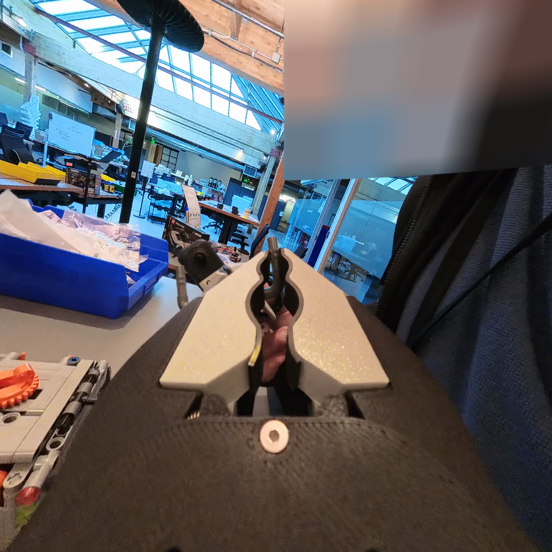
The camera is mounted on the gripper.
The surface at (160, 7) and the surface at (50, 364): which is further from the camera?
=> surface at (160, 7)
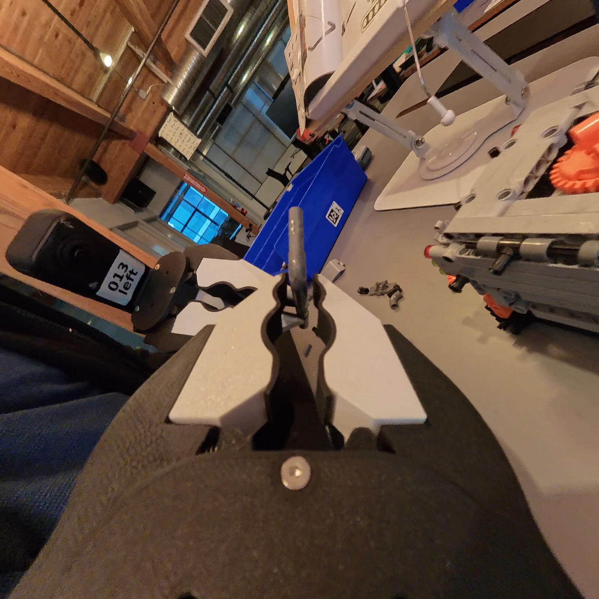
The surface at (355, 295) and the surface at (380, 9): which is further from the camera?
=> surface at (355, 295)
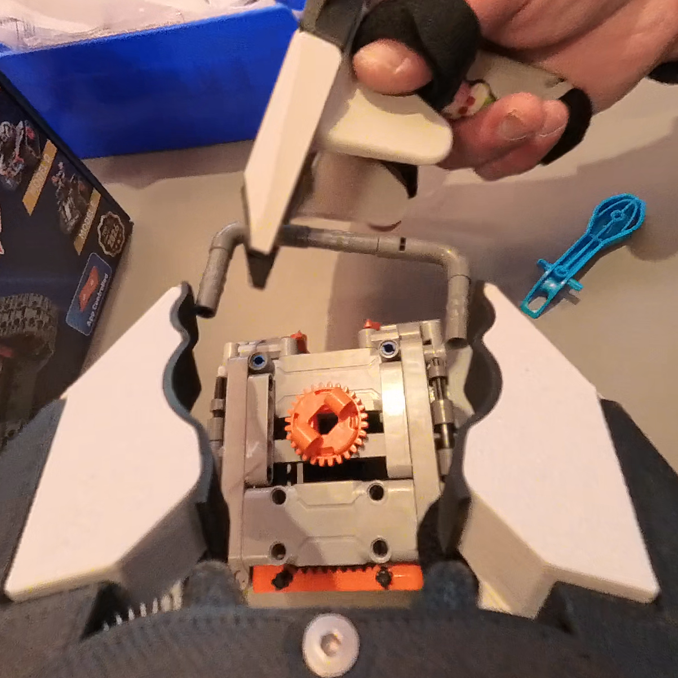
The surface at (358, 310) and the surface at (124, 386): which is further from the camera?
=> surface at (358, 310)
